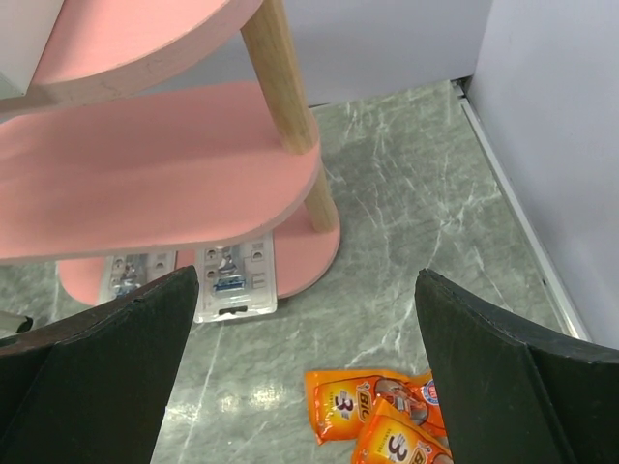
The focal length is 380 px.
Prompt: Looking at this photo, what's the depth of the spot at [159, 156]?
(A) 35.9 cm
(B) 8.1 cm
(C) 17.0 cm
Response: A

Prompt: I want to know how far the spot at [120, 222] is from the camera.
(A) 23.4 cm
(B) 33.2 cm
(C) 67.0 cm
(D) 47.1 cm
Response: B

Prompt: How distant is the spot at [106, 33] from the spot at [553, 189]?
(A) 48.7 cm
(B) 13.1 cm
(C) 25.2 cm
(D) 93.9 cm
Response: A

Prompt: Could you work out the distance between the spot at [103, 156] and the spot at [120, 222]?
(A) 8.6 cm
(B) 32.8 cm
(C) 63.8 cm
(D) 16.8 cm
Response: A

